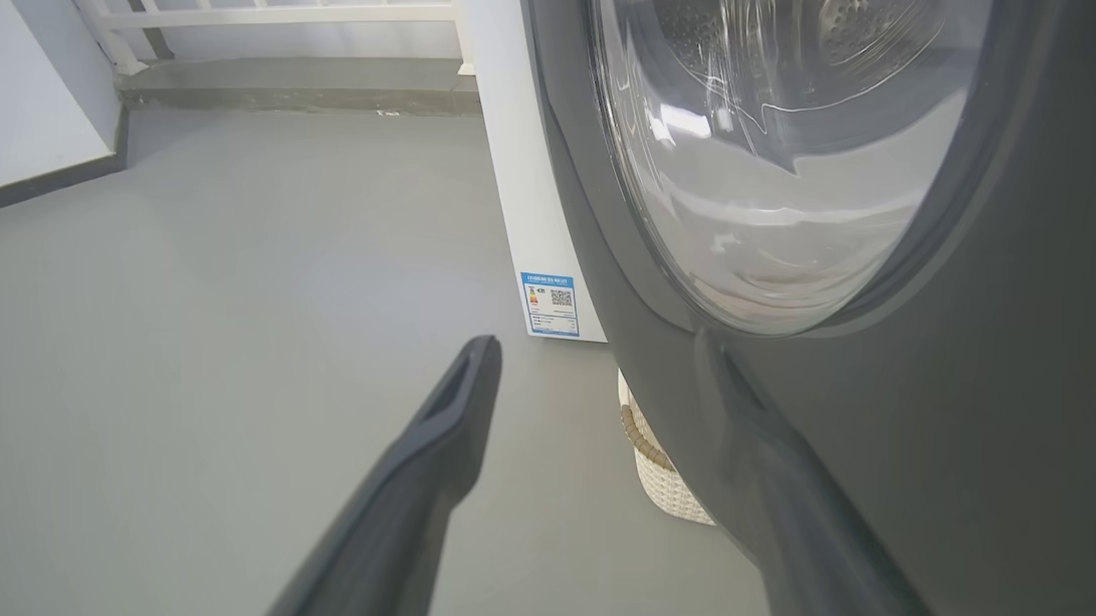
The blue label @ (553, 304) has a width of 6.8 centimeters.
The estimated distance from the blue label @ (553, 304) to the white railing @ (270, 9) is 123.5 centimeters.
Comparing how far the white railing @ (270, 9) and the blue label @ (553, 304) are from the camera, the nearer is the blue label.
